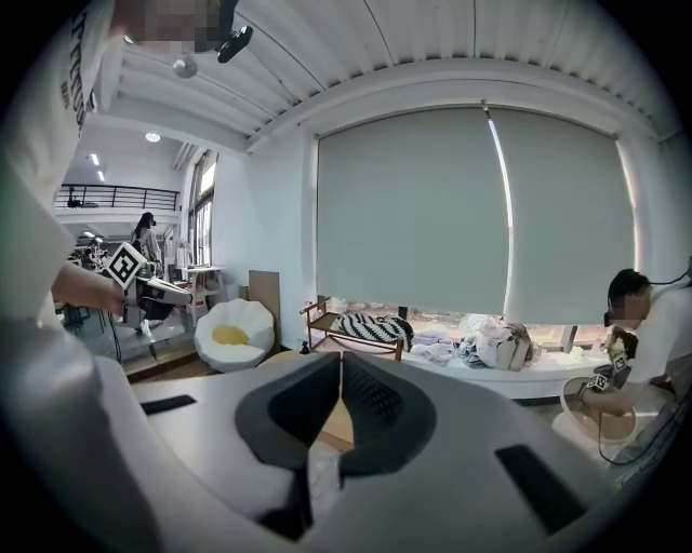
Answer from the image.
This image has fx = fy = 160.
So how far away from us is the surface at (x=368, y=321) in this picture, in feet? Close to 3.8 feet.
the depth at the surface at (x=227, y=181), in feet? The surface at (x=227, y=181) sits about 7.2 feet away.
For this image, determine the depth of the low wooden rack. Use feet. Looks like 4.4 feet.
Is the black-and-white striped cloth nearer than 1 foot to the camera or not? No
